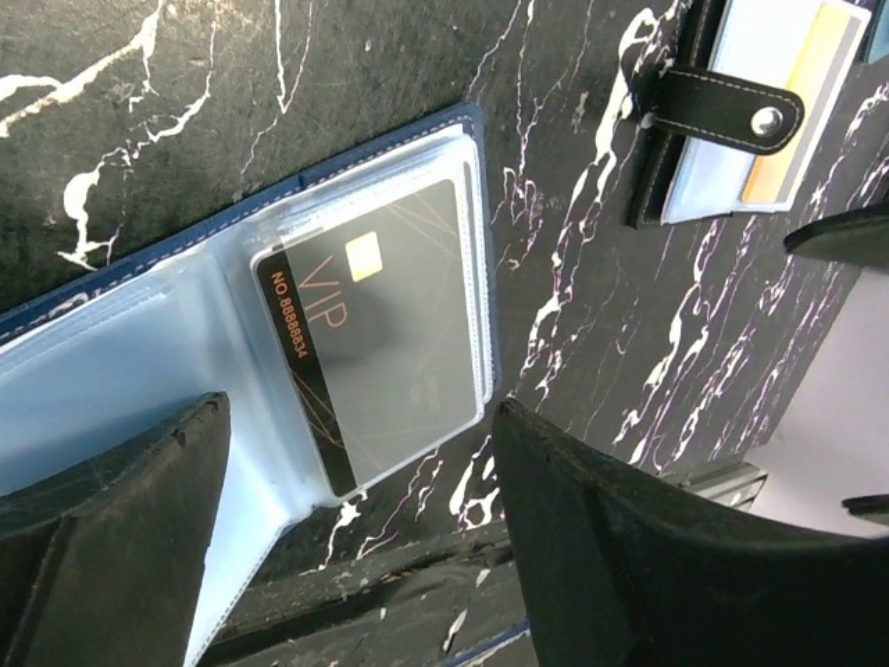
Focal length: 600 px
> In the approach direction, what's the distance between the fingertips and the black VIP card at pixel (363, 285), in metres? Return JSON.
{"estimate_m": 0.023}
